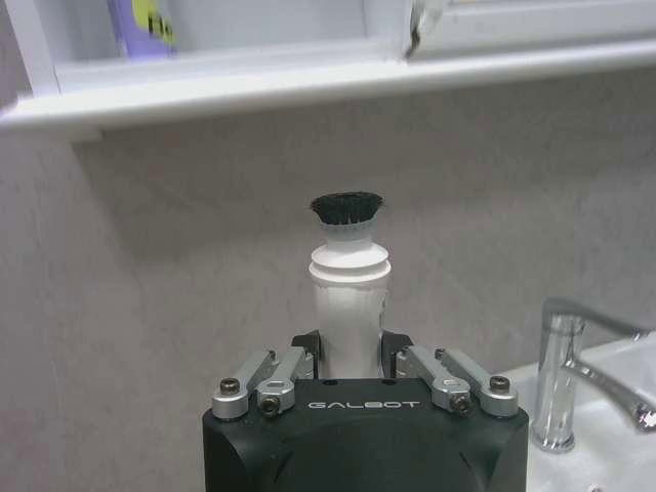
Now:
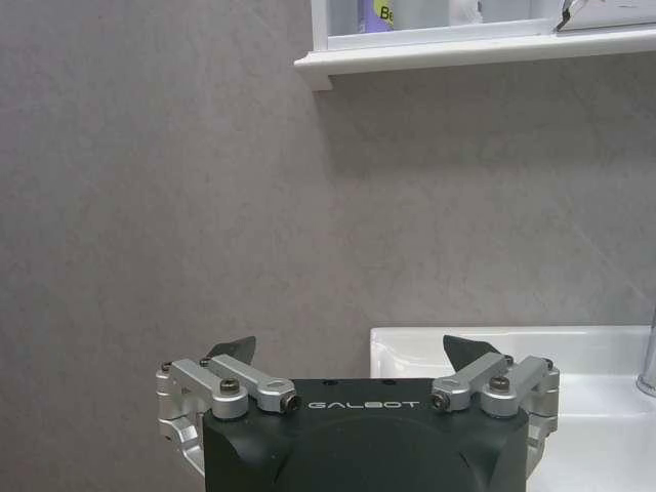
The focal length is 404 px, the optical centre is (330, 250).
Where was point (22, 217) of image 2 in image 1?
out of view
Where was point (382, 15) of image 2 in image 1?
[153, 28]
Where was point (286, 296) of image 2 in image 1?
[93, 442]
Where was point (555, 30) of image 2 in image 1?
[404, 56]
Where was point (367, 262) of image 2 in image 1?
[206, 371]
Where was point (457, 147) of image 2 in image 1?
[300, 202]
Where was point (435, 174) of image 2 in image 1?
[277, 242]
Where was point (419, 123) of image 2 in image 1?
[245, 177]
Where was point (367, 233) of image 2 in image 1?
[198, 332]
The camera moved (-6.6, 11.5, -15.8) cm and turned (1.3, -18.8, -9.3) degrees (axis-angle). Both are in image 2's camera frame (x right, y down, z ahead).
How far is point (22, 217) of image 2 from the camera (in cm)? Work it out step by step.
Match in image 1: out of view, so can't triangulate
Estimated depth ≈ 68.7 cm
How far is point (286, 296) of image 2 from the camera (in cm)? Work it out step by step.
Match in image 1: (93, 442)
Lens distortion: small
Without the rotation = (93, 442) rotated by (-1.3, 18.8, 9.3) degrees = (221, 401)
Parallax in y = 401 − 296 = 105 px
Pixels from centre = 401 − 250 = 151 px
Depth = (focal length × move down − pixels from centre × move ahead) ÷ parallax = (404 × 11.5 − 151 × (-15.8)) ÷ 105 = (4646 − (-2385.8)) ÷ 105 = 7031.8 ÷ 105 = 67.0 cm
